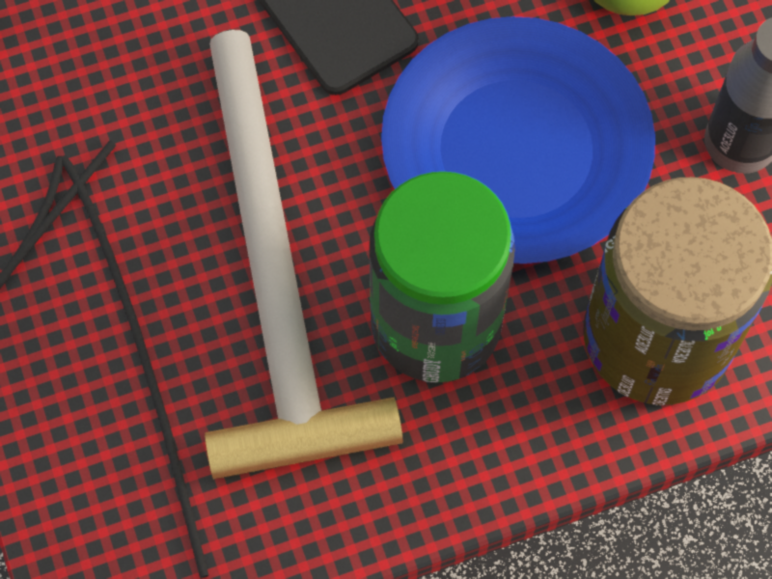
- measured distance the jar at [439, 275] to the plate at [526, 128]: 21 centimetres
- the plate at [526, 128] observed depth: 111 centimetres
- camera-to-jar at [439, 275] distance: 93 centimetres
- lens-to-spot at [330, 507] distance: 103 centimetres
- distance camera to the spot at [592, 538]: 184 centimetres
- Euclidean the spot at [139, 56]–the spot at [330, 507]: 32 centimetres
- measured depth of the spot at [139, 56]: 113 centimetres
